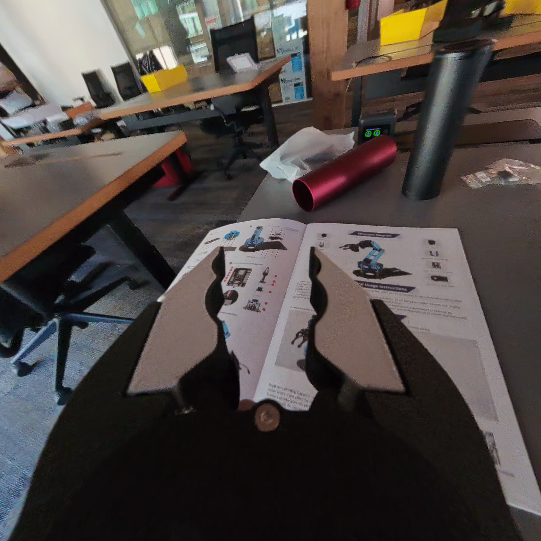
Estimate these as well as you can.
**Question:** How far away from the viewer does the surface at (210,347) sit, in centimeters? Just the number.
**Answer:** 7.2

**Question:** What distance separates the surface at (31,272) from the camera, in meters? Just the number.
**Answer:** 0.813

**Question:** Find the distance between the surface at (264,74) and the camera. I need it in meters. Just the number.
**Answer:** 1.227

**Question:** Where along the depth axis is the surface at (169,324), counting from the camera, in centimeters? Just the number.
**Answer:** 8.0

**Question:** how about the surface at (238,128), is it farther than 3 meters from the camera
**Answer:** nope

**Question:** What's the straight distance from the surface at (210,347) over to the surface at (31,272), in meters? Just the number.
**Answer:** 1.117

